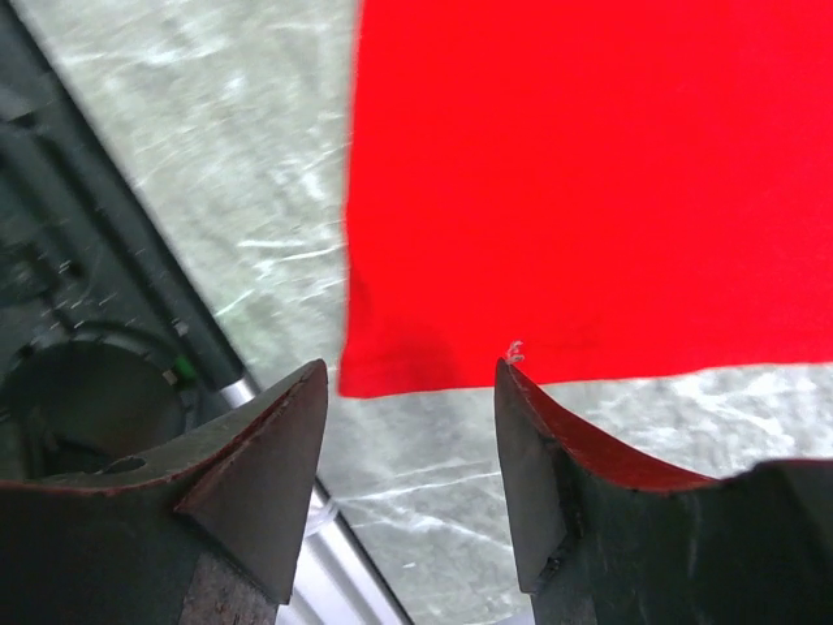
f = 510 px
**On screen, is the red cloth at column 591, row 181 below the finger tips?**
no

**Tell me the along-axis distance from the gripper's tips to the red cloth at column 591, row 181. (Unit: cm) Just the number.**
8.9

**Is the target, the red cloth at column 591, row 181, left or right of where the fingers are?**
right

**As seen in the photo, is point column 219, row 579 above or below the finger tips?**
below

